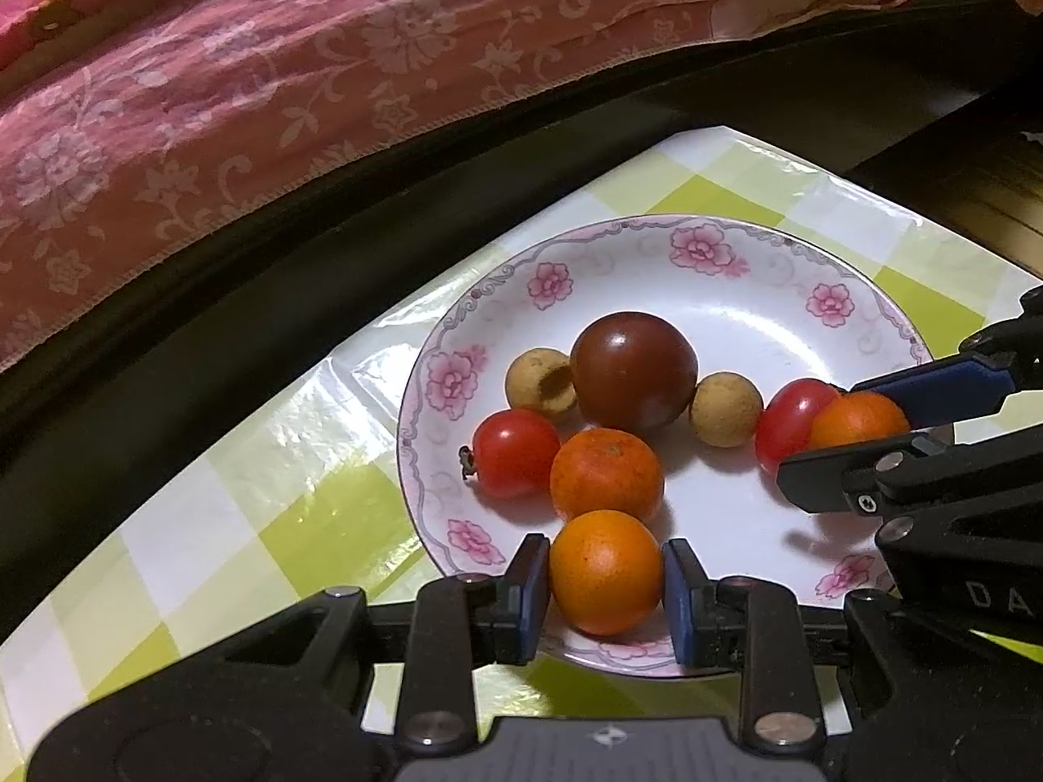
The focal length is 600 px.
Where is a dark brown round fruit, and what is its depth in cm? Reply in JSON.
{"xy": [633, 363], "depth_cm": 18.6}
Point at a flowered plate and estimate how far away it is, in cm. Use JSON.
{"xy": [771, 309], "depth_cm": 23.3}
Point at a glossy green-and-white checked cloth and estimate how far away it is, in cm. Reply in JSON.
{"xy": [290, 508], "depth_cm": 20.4}
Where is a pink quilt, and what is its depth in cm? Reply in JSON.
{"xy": [196, 52], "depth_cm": 16.5}
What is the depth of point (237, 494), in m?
0.207
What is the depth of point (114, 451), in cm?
20.0
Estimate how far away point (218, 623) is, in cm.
17.4
